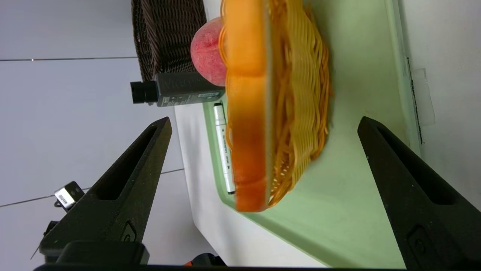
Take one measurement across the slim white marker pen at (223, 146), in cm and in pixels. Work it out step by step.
Real size ≈ 15.1 cm
Edges: (217, 102), (230, 194)
Size in pixels = √((230 - 217)² + (194 - 102)²) = 93 px
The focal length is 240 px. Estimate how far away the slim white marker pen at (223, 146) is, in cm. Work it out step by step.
Distance from the camera = focal length · real size / size in pixels = 240 · 15.1 / 93 = 39.0 cm
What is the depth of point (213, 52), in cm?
23.5
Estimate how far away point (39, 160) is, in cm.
72.0
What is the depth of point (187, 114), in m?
0.664
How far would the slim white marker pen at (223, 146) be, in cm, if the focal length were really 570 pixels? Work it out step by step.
Distance from the camera = focal length · real size / size in pixels = 570 · 15.1 / 93 = 92.5 cm
